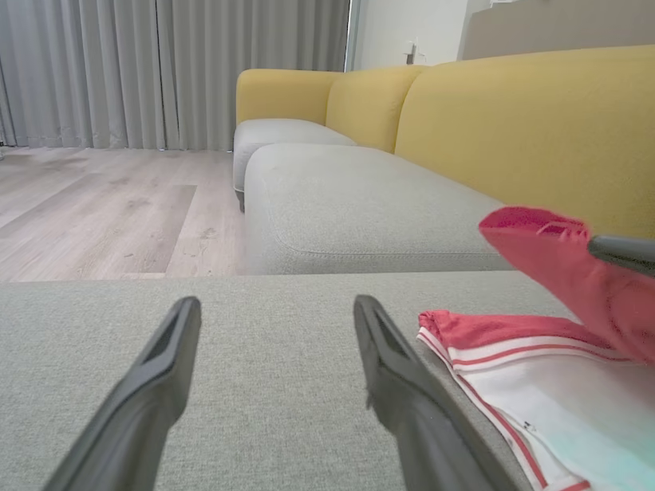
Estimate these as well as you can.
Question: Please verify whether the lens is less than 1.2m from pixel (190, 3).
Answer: no

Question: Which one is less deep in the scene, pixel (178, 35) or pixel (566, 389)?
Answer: pixel (566, 389)

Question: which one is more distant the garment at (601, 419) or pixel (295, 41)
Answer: pixel (295, 41)

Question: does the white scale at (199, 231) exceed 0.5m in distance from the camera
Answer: not in view

